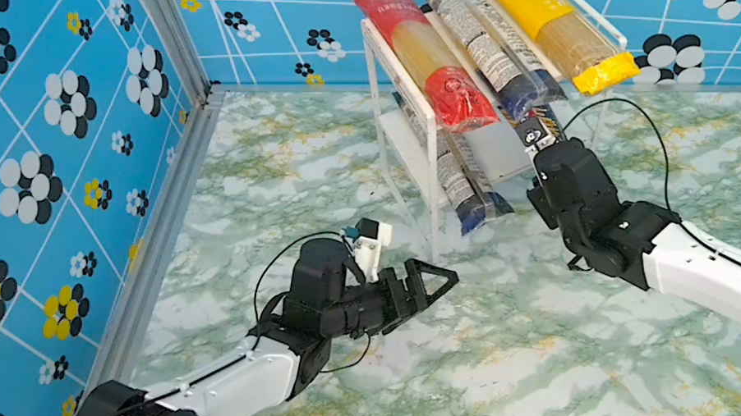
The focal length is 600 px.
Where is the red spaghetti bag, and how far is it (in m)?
(457, 102), 0.683 m
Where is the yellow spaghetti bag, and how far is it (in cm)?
(572, 32), 78.0 cm
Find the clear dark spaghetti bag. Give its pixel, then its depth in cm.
(465, 178), 84.6 cm
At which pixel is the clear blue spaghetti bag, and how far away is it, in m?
(460, 8), 0.813 m
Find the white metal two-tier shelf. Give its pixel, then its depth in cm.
(402, 140), 89.3 cm
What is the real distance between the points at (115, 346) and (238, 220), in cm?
26.2
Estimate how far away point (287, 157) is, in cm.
112.0
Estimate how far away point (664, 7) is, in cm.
112.3
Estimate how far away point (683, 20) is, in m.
1.124
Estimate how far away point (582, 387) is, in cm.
85.7
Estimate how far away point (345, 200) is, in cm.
105.9
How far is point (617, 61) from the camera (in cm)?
74.6
